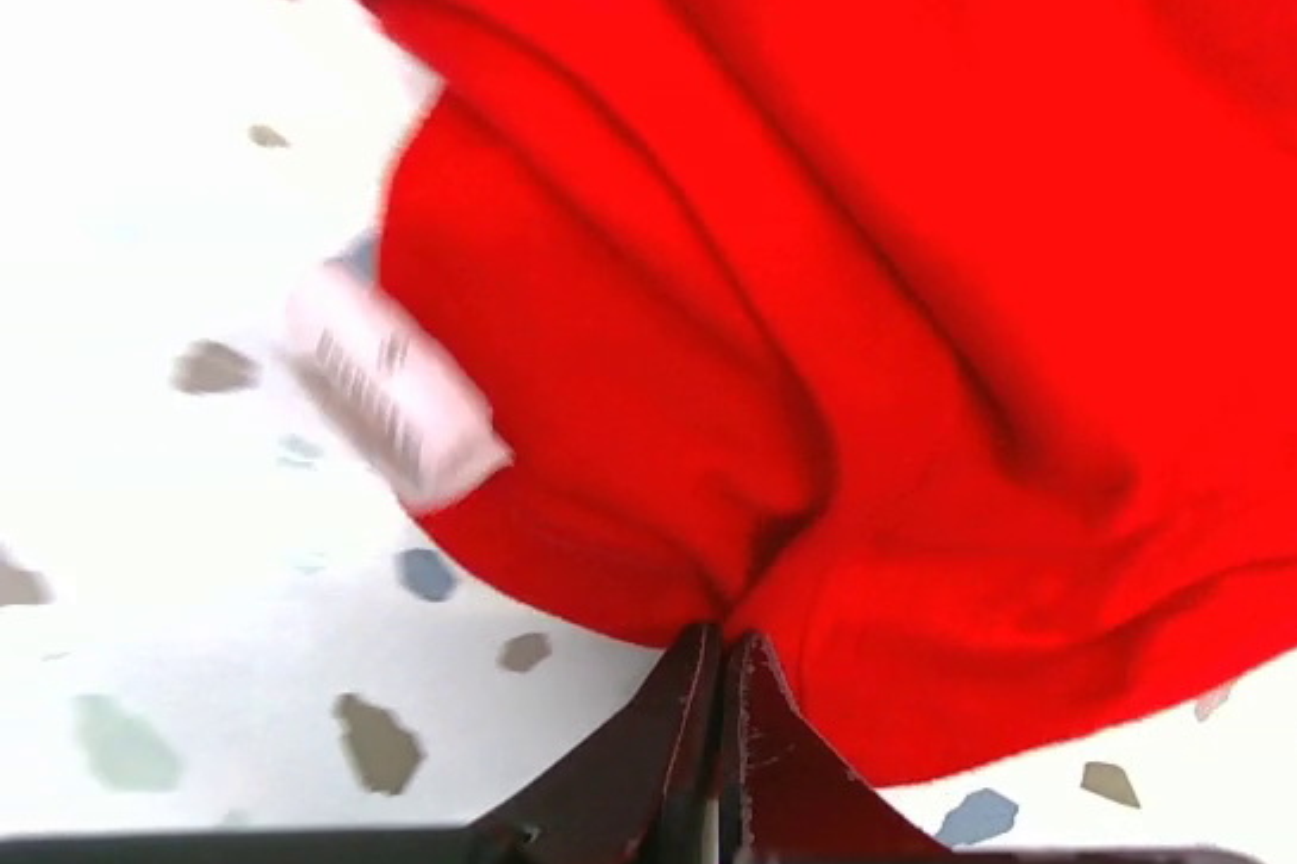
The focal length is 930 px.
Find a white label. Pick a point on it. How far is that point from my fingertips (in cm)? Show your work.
Where the fingertips would meet: at (725, 651), depth ≈ 14.8 cm
White label: at (384, 382), depth ≈ 13.0 cm
Forward = object depth − fingertip depth = 13.0 − 14.8 = -1.8 cm
Right of the fingertips ≈ -4.7 cm
Down from the fingertips ≈ -4.1 cm
Total distance = √(forward² + right² + down²) = √((-1.8)² + (-4.7)² + (-4.1)²) = 6.5 cm
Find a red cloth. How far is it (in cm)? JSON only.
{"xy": [995, 312], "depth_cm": 14.6}
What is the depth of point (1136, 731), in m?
0.191
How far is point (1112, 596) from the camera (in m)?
0.170
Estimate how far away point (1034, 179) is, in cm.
14.8
